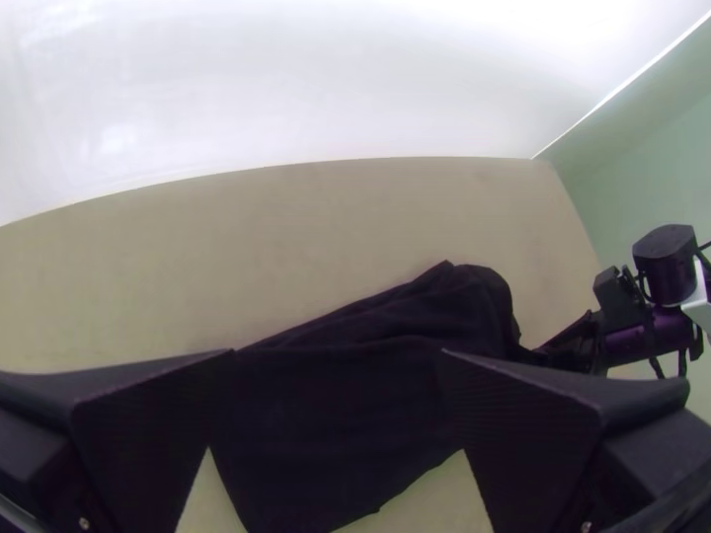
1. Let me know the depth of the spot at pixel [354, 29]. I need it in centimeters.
33.4 cm.
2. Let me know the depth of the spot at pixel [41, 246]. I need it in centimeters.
21.9 cm.
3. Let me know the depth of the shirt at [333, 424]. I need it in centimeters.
27.4 cm.
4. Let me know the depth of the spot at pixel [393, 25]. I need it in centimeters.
34.4 cm.
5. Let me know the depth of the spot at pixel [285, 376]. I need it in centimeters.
27.2 cm.
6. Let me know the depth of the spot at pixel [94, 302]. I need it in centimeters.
23.1 cm.
